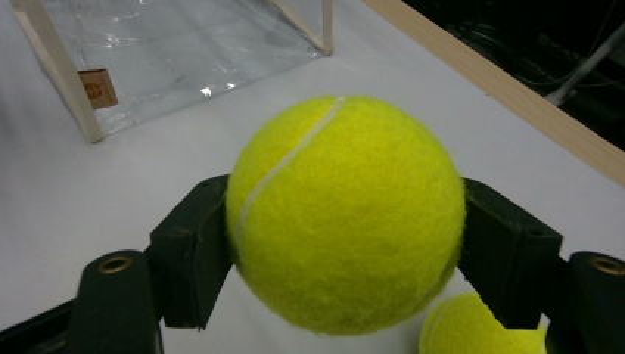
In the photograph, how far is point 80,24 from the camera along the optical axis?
1.088ft

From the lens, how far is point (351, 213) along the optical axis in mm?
67

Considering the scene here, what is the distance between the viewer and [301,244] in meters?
0.069

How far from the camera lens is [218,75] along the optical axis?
314mm

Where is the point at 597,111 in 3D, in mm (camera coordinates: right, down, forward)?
(1243, -282, 1383)

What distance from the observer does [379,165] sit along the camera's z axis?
69mm

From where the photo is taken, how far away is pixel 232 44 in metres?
0.345

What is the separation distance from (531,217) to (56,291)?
0.241 m

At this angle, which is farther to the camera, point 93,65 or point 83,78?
point 93,65

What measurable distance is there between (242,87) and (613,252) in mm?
347

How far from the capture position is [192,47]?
33.3 centimetres

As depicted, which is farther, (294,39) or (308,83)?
(294,39)

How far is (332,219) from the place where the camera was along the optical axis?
6.7 centimetres

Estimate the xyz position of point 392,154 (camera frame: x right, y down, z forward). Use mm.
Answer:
(18, -5, 70)

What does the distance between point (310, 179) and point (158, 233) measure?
0.034 meters

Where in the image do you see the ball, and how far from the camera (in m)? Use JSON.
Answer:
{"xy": [347, 214], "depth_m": 0.067}

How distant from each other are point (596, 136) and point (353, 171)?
440mm
